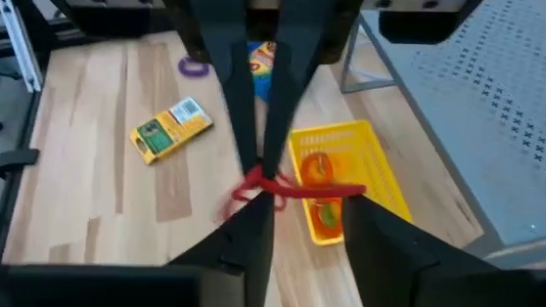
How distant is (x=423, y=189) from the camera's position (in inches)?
16.88

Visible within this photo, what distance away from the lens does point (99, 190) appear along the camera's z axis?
44.0cm

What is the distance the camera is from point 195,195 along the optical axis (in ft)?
1.42

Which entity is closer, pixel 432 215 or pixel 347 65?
pixel 432 215

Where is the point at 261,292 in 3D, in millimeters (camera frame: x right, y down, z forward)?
(-3, 35, 79)

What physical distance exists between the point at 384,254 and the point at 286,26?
0.08 meters

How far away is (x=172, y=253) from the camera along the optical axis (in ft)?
1.28

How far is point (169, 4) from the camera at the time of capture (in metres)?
0.12

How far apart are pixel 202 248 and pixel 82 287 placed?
3.0 cm

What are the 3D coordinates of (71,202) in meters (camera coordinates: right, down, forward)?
(-0.272, 0.067, 0.431)

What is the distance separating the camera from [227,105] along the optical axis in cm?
11.2

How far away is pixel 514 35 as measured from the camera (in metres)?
0.37

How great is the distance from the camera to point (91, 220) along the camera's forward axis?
1.366 ft

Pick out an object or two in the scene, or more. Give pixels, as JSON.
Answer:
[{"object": "red band", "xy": [293, 188]}]

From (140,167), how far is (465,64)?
0.44m

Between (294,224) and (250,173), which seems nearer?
(250,173)

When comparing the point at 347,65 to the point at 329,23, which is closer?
the point at 329,23

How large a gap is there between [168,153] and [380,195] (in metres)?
0.30
